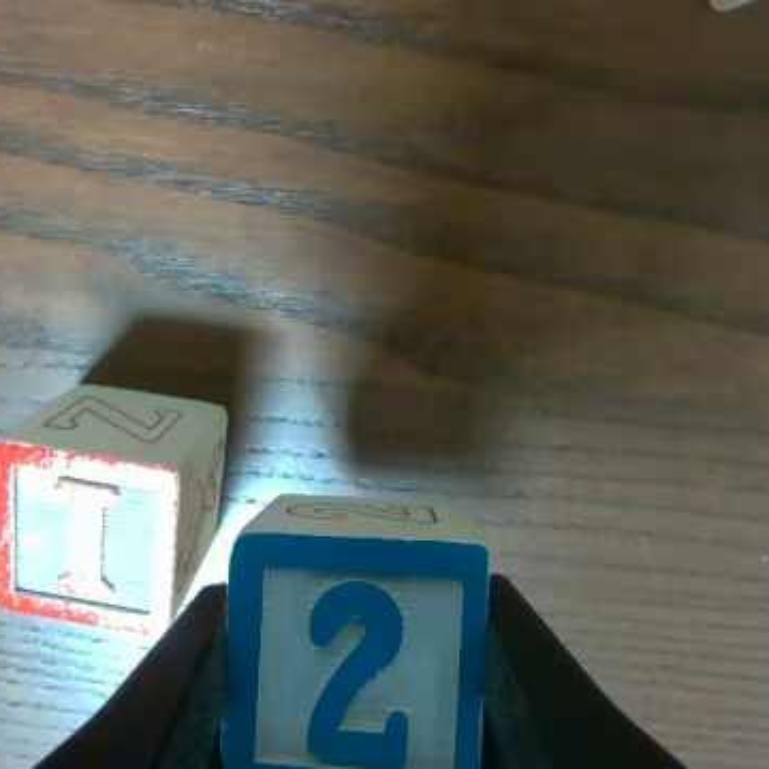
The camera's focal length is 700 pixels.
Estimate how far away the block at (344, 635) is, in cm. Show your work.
Physical size ≈ 2.8 cm
Edge pixels: (229, 630), (483, 641)
Size in the image = √((483 − 229)² + (641 − 630)²) = 254 px
Depth = focal length × physical size ÷ size in the image = 700 × 2.8 ÷ 254 = 7.7 cm
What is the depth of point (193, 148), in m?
0.119
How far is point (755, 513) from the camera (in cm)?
12.8
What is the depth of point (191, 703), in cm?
6.7
